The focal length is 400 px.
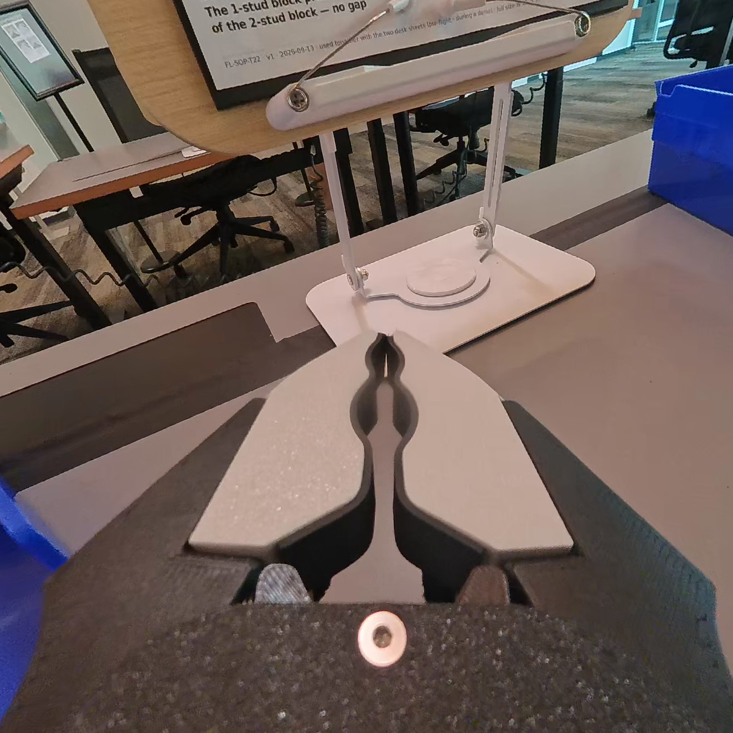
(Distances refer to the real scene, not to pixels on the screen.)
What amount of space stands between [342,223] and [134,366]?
0.730 ft

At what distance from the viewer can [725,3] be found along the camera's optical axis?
2235 millimetres

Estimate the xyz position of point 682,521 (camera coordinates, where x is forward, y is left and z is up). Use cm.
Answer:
(17.3, -14.4, -7.0)

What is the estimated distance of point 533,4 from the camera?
229mm

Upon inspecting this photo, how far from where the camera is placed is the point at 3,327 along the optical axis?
1824 millimetres

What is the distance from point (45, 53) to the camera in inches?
73.60

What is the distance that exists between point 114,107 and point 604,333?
238.3 centimetres

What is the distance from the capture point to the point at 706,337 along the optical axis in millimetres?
249

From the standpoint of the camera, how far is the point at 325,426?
87 mm

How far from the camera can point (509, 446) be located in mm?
81

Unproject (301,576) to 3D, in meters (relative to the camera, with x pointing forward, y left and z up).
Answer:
(0.069, 0.011, -0.036)

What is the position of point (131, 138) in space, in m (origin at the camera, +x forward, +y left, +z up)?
(1.929, 1.091, 1.071)

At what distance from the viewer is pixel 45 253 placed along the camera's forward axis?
1547mm

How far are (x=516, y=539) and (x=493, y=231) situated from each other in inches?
14.20

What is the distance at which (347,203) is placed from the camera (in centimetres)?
191.4

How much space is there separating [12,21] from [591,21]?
2.555 metres

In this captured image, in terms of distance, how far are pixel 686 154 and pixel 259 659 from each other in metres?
0.496
